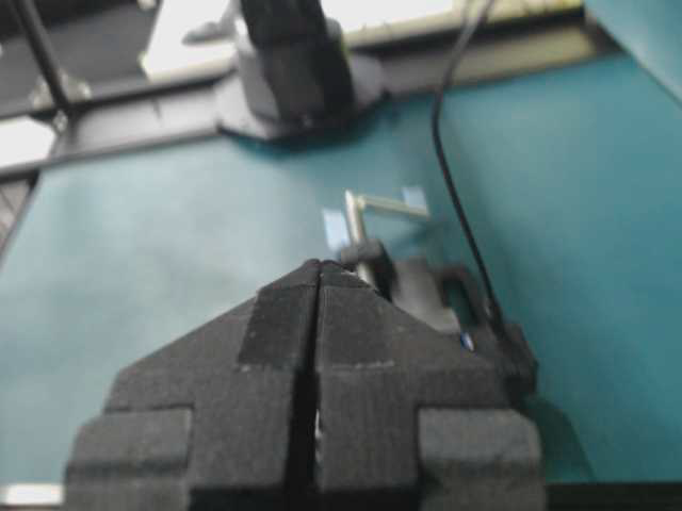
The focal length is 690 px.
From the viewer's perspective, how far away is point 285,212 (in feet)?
2.13

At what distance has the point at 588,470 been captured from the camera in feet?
1.32

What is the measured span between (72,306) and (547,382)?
0.39 metres

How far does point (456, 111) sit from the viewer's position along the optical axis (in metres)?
0.75

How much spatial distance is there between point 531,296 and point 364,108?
1.084 feet

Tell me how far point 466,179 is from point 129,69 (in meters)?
1.15

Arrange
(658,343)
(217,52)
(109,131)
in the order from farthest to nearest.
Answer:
1. (217,52)
2. (109,131)
3. (658,343)

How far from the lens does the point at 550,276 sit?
0.53m

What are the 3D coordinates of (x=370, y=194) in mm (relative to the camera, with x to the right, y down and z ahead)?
(31, -67, 652)

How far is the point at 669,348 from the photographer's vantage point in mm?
461

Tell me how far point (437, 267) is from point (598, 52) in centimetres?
41.8

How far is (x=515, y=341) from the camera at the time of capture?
0.41 meters

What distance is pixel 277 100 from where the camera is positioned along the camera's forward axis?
73.9 centimetres

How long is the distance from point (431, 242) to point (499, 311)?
18.7 cm

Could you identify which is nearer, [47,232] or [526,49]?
[47,232]

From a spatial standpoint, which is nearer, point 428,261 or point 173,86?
point 428,261

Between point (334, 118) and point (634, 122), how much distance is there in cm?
30.3

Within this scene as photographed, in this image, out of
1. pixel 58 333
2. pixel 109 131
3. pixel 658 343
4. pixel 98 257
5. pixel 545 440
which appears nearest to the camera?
pixel 545 440

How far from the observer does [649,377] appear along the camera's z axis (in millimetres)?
446

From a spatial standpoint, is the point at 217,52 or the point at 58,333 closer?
the point at 58,333

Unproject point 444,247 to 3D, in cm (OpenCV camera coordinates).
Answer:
(9.0, -1.5, 57.6)

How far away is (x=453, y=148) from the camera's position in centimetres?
69.4

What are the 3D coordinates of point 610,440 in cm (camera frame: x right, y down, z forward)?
(16.4, 10.5, 41.6)
